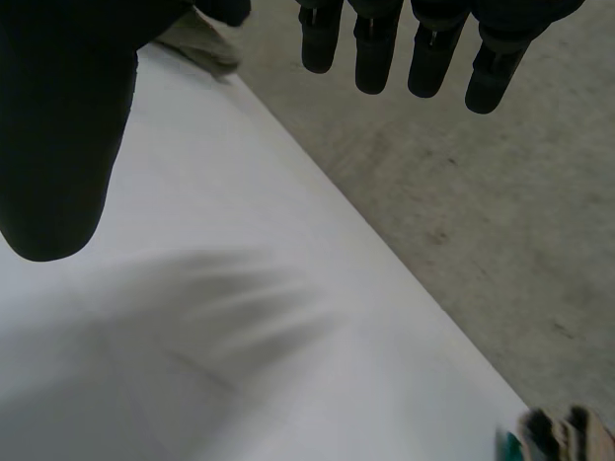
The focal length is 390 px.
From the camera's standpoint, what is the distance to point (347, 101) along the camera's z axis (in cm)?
69.7

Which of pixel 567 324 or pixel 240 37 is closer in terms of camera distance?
pixel 567 324

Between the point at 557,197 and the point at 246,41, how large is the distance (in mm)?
644

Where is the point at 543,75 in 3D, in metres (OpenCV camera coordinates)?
(0.340, -0.223, 0.558)

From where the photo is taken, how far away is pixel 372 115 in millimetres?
675

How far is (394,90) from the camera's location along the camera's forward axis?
25.90 inches

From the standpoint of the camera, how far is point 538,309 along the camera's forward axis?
557 millimetres

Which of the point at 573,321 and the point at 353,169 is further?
the point at 353,169

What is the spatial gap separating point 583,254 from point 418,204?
23.6 centimetres

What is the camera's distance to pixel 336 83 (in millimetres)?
709

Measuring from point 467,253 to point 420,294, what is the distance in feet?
0.35

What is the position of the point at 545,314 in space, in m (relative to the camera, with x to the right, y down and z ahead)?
(0.338, 0.119, 0.553)

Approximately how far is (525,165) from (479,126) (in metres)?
0.09

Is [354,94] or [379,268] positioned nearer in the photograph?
[379,268]

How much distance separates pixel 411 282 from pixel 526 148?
25.7 cm

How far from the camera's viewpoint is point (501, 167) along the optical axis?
580 mm

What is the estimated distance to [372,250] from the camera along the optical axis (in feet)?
1.86

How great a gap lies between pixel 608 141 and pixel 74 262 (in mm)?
631

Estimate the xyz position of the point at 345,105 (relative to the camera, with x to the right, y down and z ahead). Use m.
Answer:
(0.069, -0.226, 0.699)

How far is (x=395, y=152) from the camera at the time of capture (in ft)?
2.15

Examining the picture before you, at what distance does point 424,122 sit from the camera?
2.079 feet
